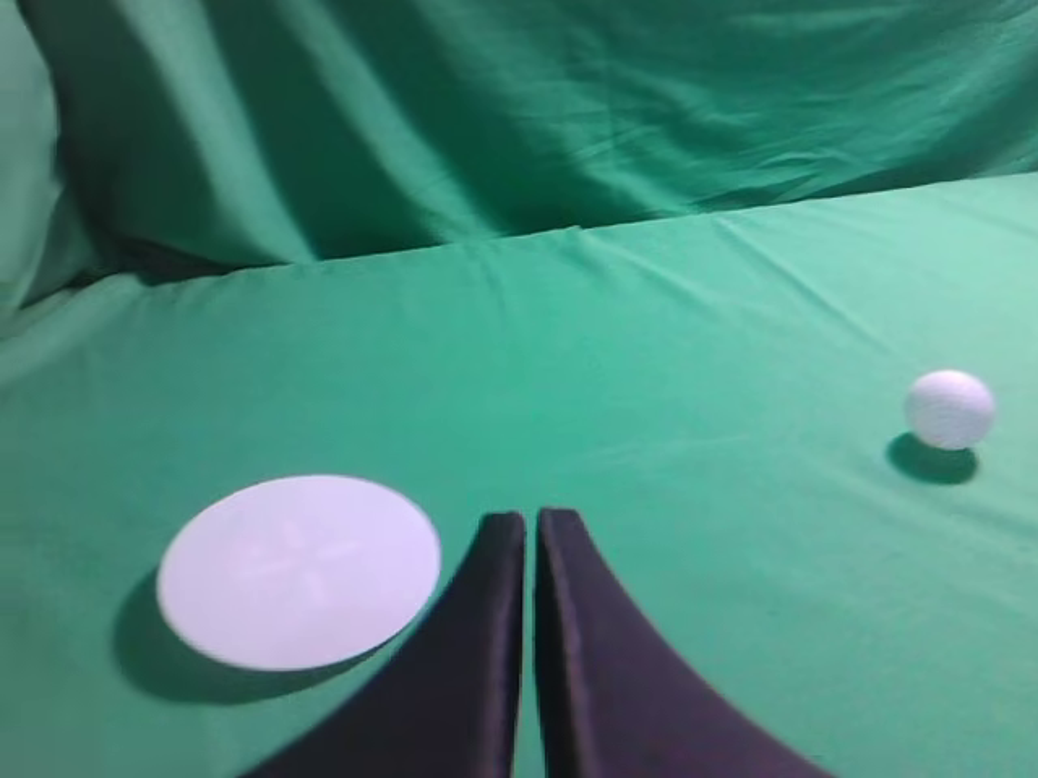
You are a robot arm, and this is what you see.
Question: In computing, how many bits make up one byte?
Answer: Eight bits

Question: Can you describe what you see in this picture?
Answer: A pale round disc like a plate and a small whitish ball rest on a green cloth surface, with a green fabric backdrop behind and two dark gripper fingers in the foreground.

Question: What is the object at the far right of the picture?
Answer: A whitish ball

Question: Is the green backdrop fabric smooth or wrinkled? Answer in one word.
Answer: Wrinkled

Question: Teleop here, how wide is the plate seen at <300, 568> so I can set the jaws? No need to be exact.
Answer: 119 millimetres

